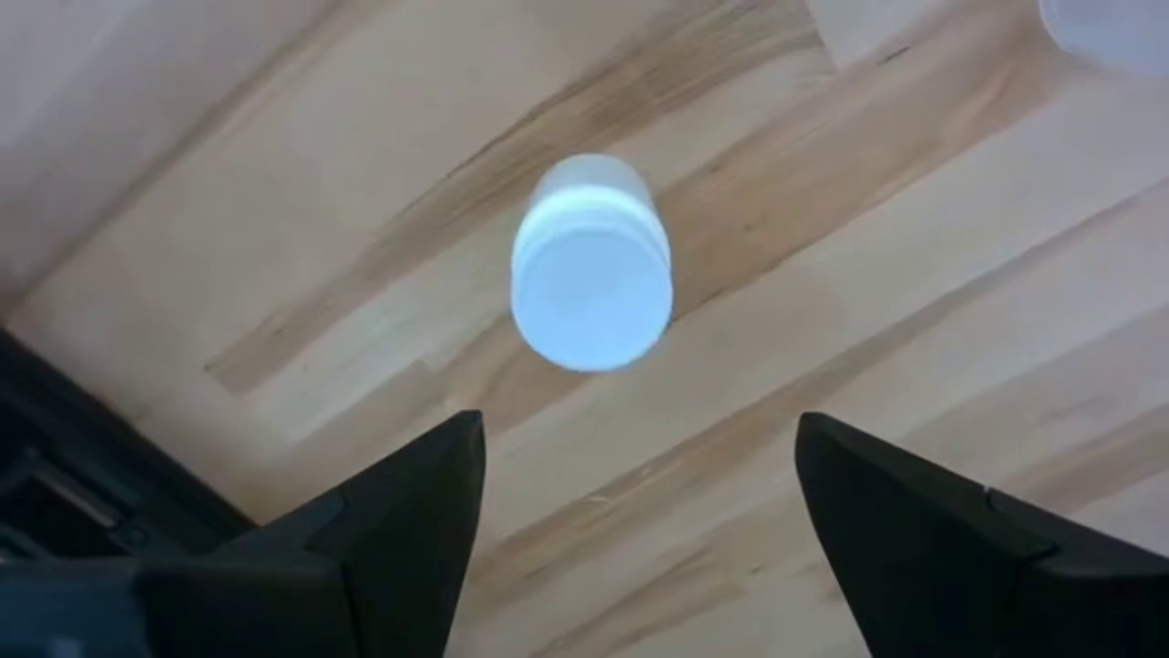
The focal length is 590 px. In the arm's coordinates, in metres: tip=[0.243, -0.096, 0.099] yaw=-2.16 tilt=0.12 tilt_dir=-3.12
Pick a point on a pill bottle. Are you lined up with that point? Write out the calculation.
Pill bottle: pixel (592, 289)
Spot straight below the gripper: (625, 363)
Gap right in the picture ≈ -0.007 m
Gap up in the picture ≈ 0.018 m
Picture right, in the arm's axes = (cos(yaw), sin(yaw)) = (cos(-2.16), sin(-2.16)) = (-0.556, -0.831)
Picture up, in the arm's axes = (-sin(yaw), cos(yaw)) = (0.831, -0.556)
Move = gap right · picture right + gap up · picture up = -0.007 · (-0.556, -0.831) + 0.018 · (0.831, -0.556) = (0.019, -0.004) m
New position = tip + move = (0.243, -0.096) + (0.019, -0.004) = (0.262, -0.100) m
Distance to move = √(0.019² + (-0.004)²) = 0.019 m
Lined up (within 0.02 m)? 0.019 < 0.02, so yes
